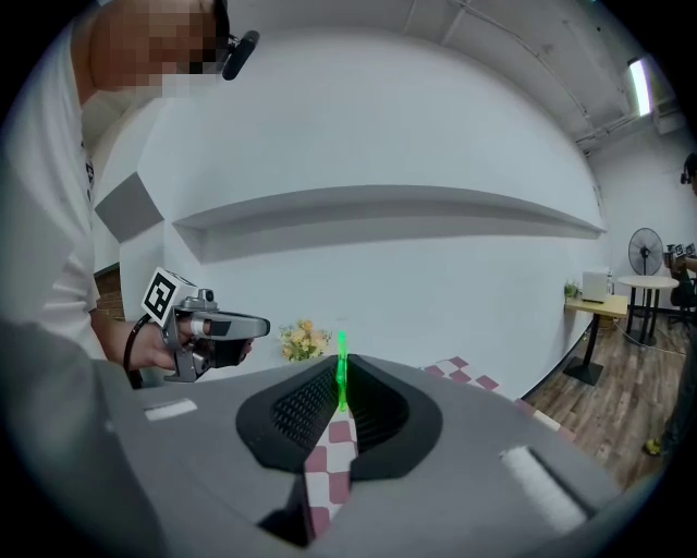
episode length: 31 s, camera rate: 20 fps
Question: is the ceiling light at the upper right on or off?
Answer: on

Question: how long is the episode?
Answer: The episode is 31 s long.

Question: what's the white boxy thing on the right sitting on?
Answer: the small wooden-topped table

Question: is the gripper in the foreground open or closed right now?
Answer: The black jaws look slightly open, with a narrow gap between them.

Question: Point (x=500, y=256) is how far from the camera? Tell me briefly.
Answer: Somewhere near 68.9 cm.

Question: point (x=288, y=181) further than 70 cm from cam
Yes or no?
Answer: no

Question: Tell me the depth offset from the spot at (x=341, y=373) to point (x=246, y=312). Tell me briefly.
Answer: Point (x=246, y=312) is 50.4 cm farther back.

